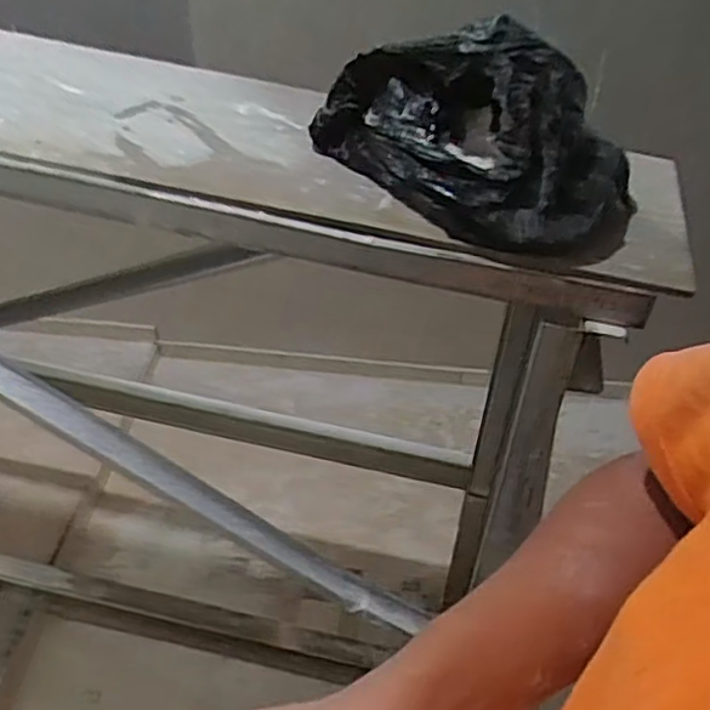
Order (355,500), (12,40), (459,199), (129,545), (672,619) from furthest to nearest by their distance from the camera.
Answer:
(355,500)
(129,545)
(12,40)
(459,199)
(672,619)

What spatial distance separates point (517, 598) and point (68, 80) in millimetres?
660

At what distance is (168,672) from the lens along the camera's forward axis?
1.548 metres

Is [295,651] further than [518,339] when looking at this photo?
Yes

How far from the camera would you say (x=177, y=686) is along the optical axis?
1550 millimetres

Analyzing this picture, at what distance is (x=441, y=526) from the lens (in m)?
1.763

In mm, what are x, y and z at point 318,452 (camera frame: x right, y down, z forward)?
(-66, 176, 1372)

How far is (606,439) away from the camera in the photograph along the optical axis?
201.8cm

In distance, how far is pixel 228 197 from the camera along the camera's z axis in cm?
66.3

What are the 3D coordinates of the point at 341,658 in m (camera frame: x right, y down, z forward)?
(-0.018, 0.417, 1.037)

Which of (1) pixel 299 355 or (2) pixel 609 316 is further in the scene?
(1) pixel 299 355

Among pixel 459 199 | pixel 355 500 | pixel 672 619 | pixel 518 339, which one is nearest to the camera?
pixel 672 619

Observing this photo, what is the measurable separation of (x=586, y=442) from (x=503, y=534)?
1.241m

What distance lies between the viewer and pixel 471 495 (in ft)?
4.065

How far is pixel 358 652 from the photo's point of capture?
103.8 cm

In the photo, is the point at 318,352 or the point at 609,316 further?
the point at 318,352

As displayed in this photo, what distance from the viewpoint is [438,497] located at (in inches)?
71.40

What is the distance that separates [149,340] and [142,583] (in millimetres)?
702

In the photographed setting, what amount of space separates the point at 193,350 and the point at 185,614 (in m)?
1.127

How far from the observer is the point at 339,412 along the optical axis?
6.747 feet

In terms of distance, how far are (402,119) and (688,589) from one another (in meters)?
0.517

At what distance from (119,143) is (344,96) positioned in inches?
8.45

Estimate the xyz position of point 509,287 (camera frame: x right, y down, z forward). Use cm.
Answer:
(13.4, -5.9, 66.3)
